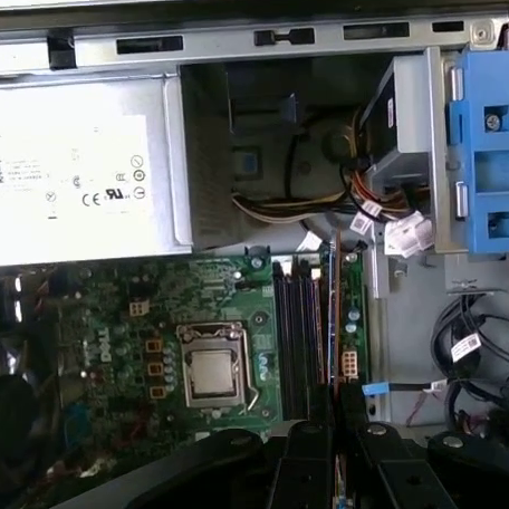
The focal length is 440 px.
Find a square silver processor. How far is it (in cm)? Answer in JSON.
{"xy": [215, 352], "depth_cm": 33.6}
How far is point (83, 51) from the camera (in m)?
0.178
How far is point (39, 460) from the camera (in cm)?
27.1
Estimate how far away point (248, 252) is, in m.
0.344
